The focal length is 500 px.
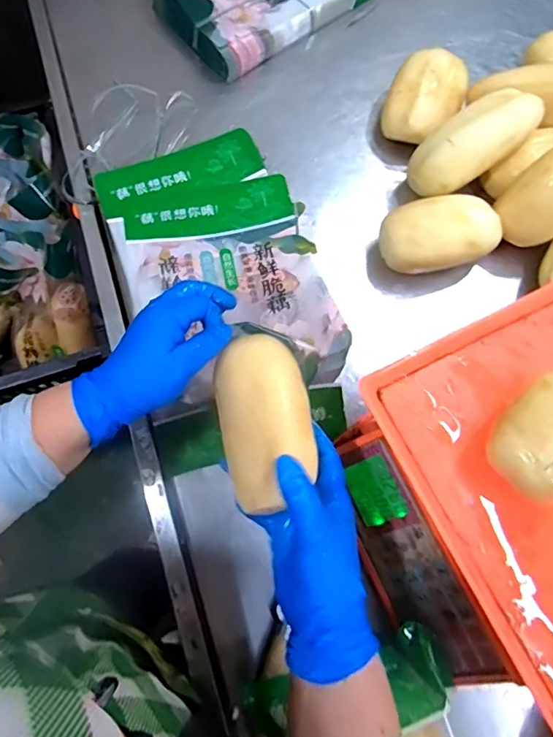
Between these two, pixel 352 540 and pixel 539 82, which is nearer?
pixel 352 540

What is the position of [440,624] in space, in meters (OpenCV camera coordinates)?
(0.134, 0.209, 0.481)

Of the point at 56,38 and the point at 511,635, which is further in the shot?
the point at 56,38

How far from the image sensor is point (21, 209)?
60.3 cm

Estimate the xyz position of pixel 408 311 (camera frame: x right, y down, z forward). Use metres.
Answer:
(0.156, -0.075, 0.615)

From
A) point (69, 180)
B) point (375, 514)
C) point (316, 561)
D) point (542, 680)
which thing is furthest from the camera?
point (69, 180)

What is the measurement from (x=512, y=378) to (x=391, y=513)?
16.2 cm

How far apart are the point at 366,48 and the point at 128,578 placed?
3.435ft

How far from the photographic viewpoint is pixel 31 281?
0.629 meters

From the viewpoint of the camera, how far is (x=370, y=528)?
1.676 ft

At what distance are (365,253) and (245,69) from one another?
1.069ft

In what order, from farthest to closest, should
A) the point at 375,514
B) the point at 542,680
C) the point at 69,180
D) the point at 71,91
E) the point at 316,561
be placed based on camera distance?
1. the point at 71,91
2. the point at 69,180
3. the point at 375,514
4. the point at 542,680
5. the point at 316,561

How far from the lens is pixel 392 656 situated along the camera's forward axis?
0.510 m

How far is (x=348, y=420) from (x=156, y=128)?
0.456 meters

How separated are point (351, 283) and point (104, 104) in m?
0.406

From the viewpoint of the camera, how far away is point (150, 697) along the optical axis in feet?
1.348

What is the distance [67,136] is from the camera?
604 millimetres

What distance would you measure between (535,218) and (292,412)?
378mm

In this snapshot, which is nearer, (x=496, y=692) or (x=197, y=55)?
(x=496, y=692)

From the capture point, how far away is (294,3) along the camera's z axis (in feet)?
2.183

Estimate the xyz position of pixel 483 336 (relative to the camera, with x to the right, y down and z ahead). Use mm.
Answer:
(186, -35, 477)

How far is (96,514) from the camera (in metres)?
1.331

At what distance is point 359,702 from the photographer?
1.164 feet
